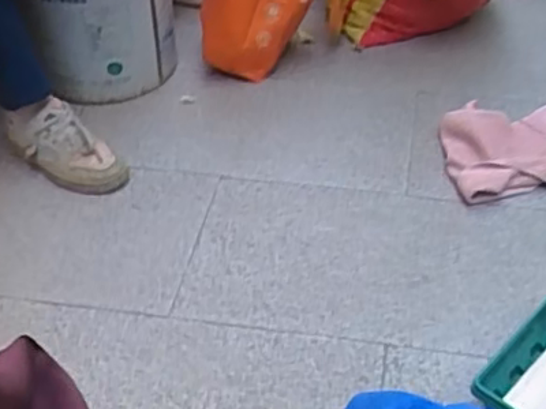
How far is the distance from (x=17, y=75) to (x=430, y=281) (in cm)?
84.9

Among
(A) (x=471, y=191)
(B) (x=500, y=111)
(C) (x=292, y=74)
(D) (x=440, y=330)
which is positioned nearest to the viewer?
(D) (x=440, y=330)

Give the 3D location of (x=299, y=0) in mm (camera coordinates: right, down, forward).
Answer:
(49, -376, 1428)

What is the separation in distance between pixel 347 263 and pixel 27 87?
0.72 meters

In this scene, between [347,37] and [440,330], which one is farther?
[347,37]

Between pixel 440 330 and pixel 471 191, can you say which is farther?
pixel 471 191

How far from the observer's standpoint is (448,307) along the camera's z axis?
107.1 centimetres

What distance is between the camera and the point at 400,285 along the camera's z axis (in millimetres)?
1104

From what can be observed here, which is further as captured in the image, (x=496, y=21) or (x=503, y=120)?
(x=496, y=21)

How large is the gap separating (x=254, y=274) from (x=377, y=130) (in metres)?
0.38

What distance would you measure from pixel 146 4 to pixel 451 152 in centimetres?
58.6

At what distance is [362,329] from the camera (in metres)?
1.06

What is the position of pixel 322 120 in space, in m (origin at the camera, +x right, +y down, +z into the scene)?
(0.089, -0.150, 1.385)

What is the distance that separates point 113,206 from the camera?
1265 mm

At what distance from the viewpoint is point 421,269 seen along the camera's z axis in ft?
3.70

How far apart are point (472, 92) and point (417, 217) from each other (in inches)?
14.40

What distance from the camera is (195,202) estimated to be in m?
1.25

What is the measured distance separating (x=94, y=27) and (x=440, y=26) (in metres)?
0.70

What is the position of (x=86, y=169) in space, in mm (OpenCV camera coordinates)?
(-299, -56, 1259)

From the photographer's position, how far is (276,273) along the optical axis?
3.716ft

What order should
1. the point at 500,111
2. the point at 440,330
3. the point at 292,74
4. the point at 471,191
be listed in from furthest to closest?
1. the point at 292,74
2. the point at 500,111
3. the point at 471,191
4. the point at 440,330

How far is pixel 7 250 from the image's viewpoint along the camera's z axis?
1.26 metres

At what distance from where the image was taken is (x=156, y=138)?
137.1 centimetres
